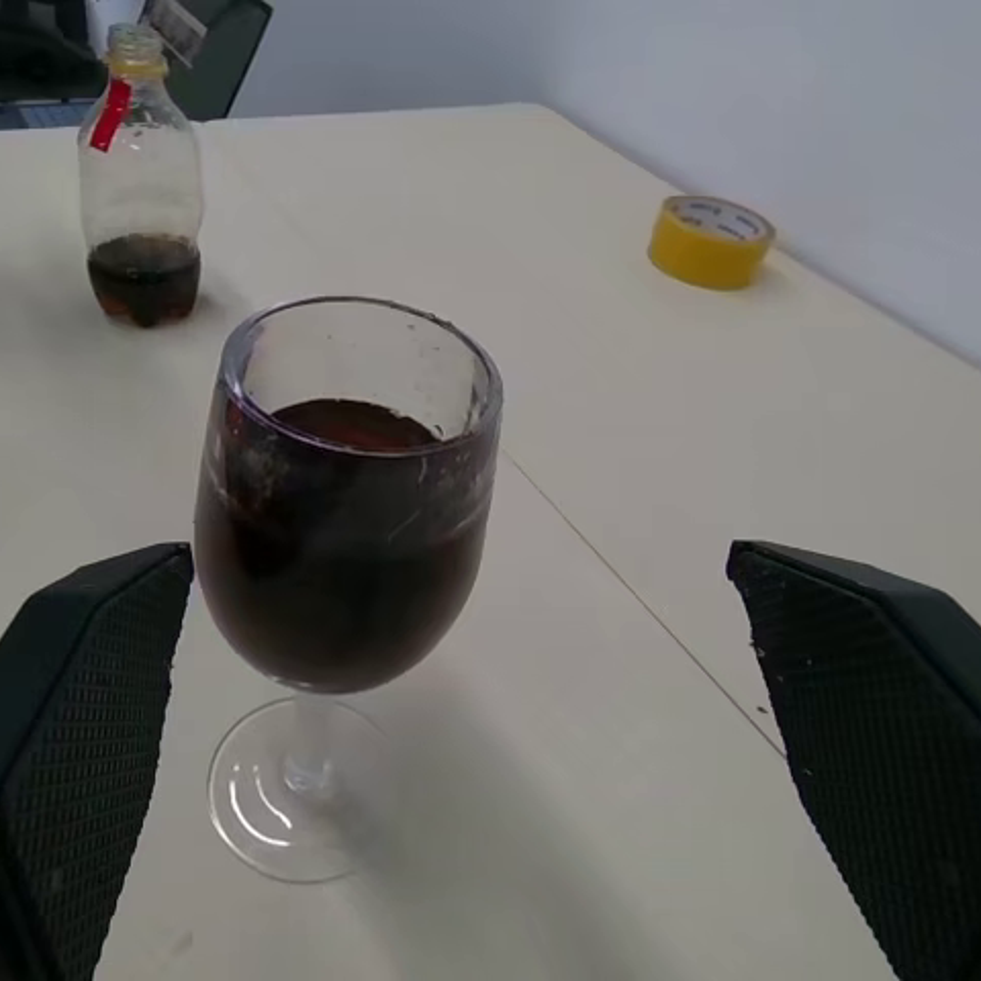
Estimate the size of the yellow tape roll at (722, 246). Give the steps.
Actual span ≈ 8.4 cm
Opposite edges: (655, 224), (761, 260)
Span in the image = √((761 - 655)² + (260 - 224)²) = 112 px
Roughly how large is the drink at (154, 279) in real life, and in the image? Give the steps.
Actual span ≈ 5.8 cm
Opposite edges: (90, 279), (199, 279)
Span in the image = 199 - 90 = 109 px
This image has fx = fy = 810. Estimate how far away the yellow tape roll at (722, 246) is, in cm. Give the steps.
Distance = focal length · actual span / span in the image = 810 · 8.4 / 112 = 60.8 cm
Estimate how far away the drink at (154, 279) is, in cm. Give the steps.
Distance = focal length · actual span / span in the image = 810 · 5.8 / 109 = 43.1 cm
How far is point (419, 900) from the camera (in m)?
0.24
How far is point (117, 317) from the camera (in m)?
0.45
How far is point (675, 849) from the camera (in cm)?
26.6
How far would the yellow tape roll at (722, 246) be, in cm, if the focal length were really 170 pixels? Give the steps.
Distance = focal length · actual span / span in the image = 170 · 8.4 / 112 = 12.8 cm
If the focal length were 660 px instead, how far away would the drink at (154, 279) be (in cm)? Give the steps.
Distance = focal length · actual span / span in the image = 660 · 5.8 / 109 = 35.1 cm
